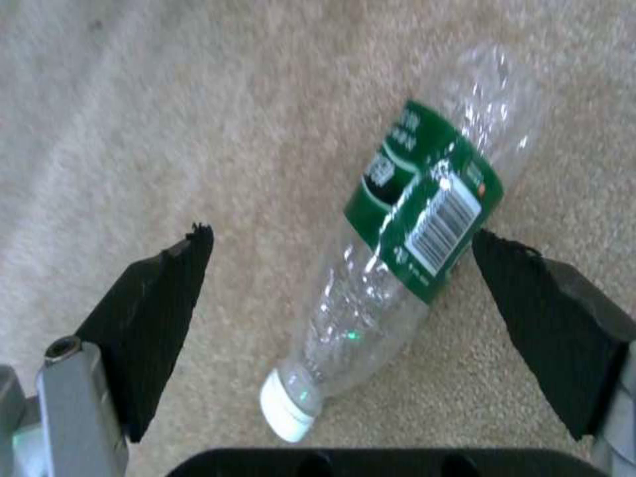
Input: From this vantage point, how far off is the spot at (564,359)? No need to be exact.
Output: Maybe 81 mm.
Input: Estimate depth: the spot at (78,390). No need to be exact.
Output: Its depth is about 63 mm.
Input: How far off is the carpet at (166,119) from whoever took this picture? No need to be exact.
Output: 287 mm.
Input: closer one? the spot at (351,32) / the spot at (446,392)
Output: The spot at (446,392) is closer to the camera.
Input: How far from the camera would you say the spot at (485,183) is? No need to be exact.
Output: 144 mm.
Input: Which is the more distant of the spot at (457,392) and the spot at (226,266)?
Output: The more distant is the spot at (226,266).
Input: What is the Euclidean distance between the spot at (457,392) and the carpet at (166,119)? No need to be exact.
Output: 280 mm
